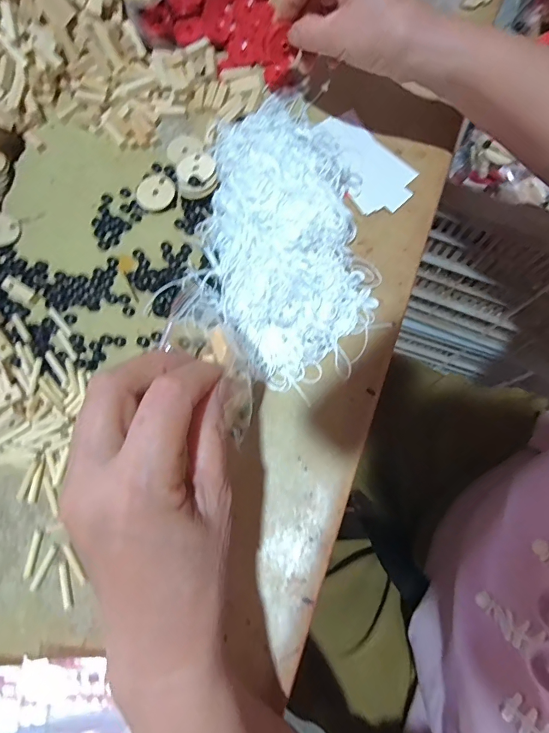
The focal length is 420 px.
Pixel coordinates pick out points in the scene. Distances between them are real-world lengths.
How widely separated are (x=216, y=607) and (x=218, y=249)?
0.264 meters

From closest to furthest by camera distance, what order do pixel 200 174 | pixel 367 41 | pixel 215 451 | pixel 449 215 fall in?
pixel 215 451 < pixel 367 41 < pixel 200 174 < pixel 449 215

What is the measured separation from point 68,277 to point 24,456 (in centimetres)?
15.4

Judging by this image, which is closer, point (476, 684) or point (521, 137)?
point (476, 684)

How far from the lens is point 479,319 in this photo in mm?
689

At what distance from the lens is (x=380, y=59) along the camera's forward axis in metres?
0.307

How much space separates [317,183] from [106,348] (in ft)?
0.716

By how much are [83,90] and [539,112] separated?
1.293ft

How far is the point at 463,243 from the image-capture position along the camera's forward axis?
0.545 meters

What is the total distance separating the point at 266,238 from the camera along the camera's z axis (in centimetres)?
34.5

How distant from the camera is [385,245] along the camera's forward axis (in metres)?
0.357

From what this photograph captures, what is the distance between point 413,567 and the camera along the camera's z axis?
413 millimetres

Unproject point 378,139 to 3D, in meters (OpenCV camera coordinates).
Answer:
(0.098, -0.214, 0.393)

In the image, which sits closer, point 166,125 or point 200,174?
point 200,174

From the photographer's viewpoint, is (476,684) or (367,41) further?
(367,41)

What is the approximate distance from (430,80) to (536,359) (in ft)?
1.881

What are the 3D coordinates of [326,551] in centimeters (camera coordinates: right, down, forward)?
(3.7, 13.1, 29.5)

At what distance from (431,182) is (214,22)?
26.9cm

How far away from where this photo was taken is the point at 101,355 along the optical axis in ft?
1.120

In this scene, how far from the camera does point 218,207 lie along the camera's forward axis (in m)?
0.362

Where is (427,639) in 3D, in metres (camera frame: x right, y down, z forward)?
(0.123, 0.219, 0.335)

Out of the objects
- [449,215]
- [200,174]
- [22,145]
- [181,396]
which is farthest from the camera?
[449,215]

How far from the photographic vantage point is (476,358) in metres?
0.834
